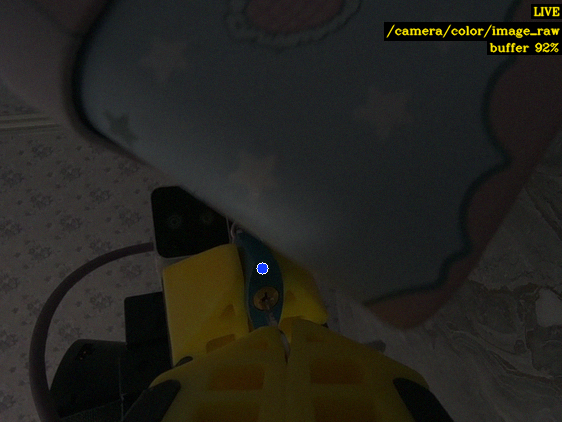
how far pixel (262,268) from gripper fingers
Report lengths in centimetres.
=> 2.1 centimeters
